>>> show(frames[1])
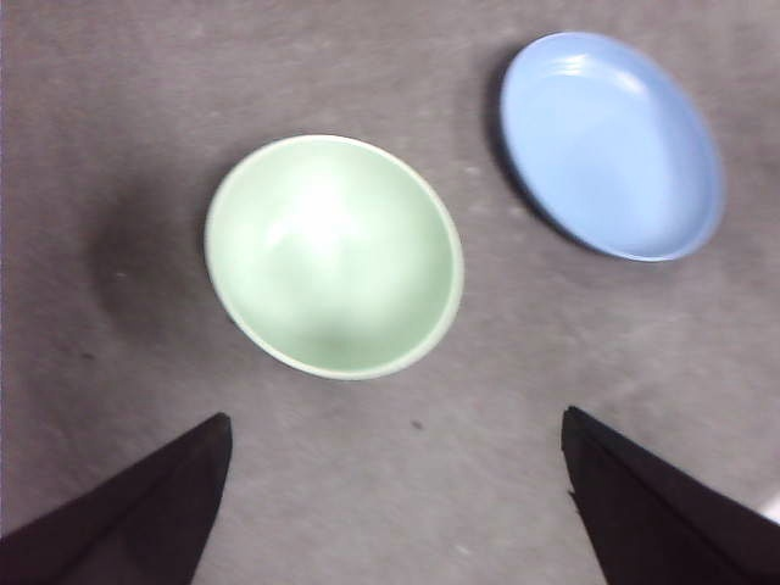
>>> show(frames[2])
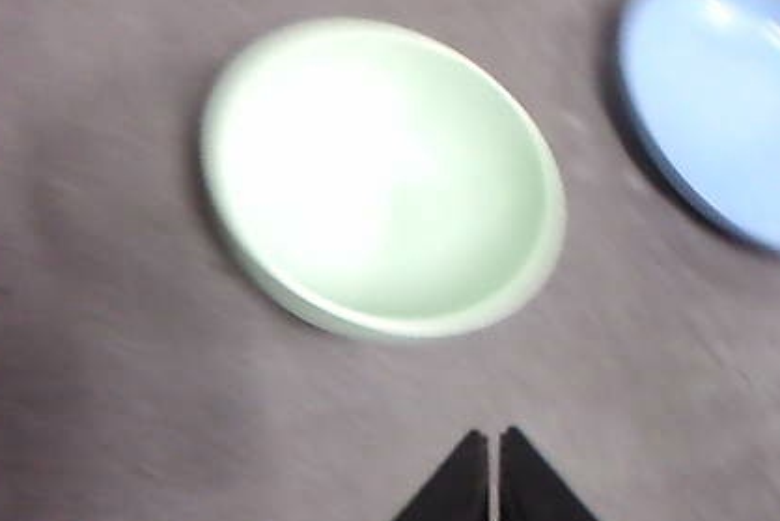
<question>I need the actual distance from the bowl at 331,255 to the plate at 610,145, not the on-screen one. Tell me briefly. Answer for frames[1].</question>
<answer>I'd say 26.2 centimeters.</answer>
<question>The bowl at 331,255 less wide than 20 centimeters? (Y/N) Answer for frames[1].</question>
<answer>Y</answer>
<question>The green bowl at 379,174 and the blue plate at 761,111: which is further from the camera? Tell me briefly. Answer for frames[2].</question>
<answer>the blue plate</answer>
